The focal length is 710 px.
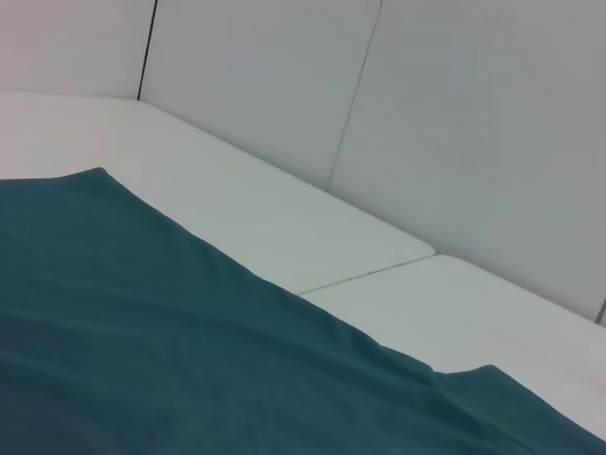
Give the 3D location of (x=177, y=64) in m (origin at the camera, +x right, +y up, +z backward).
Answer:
(-0.198, 0.257, -1.120)

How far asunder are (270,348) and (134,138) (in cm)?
51.9

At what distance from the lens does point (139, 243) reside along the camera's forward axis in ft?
2.07

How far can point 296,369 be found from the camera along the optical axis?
19.87 inches

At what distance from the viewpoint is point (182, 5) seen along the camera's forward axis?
1.10m

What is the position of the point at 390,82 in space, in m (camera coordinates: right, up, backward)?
(0.113, 0.187, -0.920)

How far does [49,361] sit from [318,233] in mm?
418

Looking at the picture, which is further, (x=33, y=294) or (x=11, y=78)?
(x=11, y=78)

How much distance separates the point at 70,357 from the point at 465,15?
62.9 centimetres

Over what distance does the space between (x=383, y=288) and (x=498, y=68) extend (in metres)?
0.32

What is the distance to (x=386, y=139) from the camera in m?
0.93

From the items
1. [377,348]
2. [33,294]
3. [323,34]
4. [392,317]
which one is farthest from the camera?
[323,34]

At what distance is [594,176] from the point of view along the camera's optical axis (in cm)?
79.1

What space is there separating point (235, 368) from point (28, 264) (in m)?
0.19

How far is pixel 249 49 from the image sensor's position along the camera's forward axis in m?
1.04

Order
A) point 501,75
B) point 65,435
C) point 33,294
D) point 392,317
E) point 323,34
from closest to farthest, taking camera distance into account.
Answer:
point 65,435 < point 33,294 < point 392,317 < point 501,75 < point 323,34

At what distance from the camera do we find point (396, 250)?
0.83 metres

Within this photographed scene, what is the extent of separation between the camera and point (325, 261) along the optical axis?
729 mm

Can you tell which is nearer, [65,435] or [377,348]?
[65,435]

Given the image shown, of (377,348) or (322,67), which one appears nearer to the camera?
(377,348)

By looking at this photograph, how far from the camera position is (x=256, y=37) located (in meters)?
1.03

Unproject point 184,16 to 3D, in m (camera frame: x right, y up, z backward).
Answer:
(-0.182, 0.325, -1.098)

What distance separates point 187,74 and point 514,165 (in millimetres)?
534
